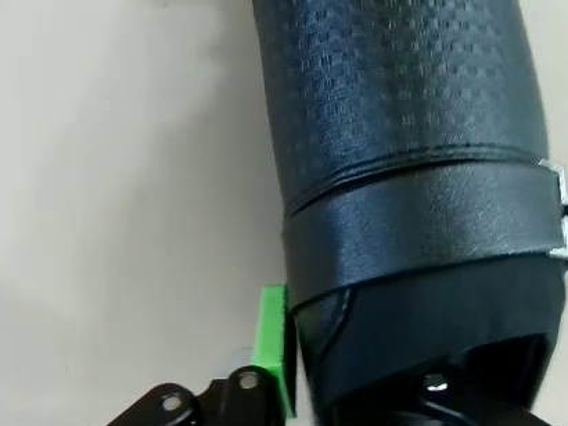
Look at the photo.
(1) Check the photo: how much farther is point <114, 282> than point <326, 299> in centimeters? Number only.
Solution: 8.6
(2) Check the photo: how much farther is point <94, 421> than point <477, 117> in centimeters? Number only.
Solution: 11.9
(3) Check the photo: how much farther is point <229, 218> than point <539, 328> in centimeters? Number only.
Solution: 9.1
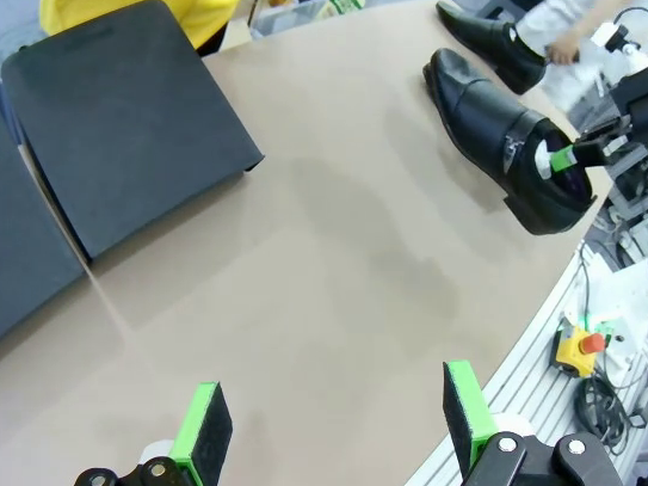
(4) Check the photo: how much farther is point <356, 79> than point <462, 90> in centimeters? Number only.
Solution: 17.8
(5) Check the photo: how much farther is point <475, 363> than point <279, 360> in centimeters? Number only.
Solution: 7.9
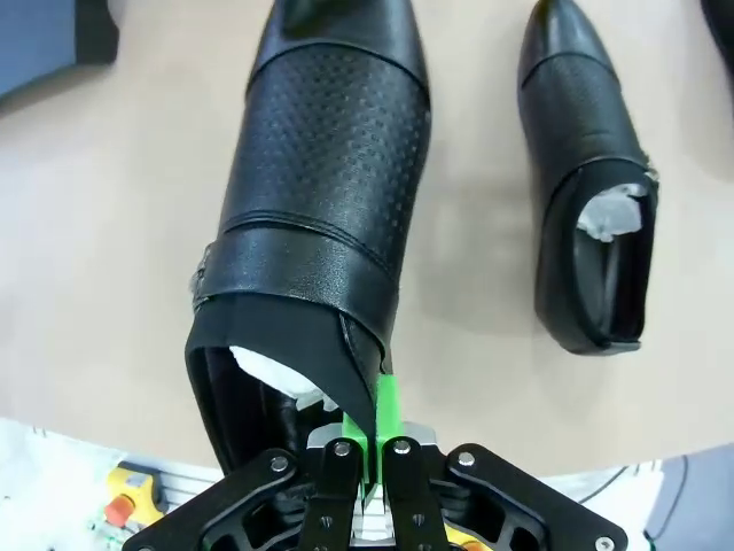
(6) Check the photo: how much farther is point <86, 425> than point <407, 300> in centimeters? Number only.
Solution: 5.1
